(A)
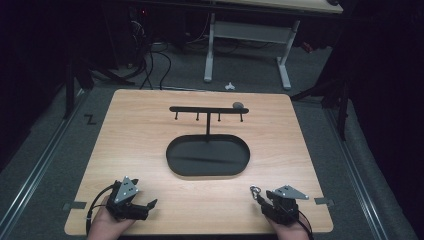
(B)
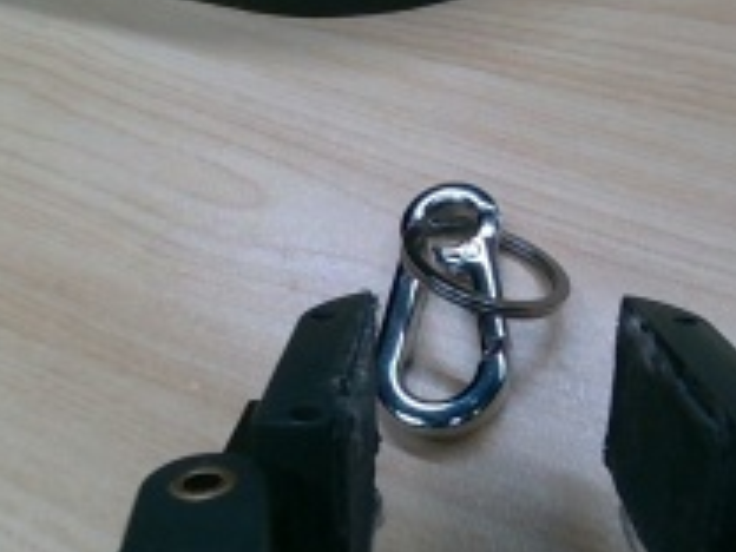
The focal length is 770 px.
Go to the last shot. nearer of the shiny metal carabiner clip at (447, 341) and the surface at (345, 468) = the surface at (345, 468)
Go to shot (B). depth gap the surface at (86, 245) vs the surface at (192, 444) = 0.026 m
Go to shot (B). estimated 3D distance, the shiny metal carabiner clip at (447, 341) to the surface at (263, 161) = 0.063 m
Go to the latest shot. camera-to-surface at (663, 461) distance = 0.080 m
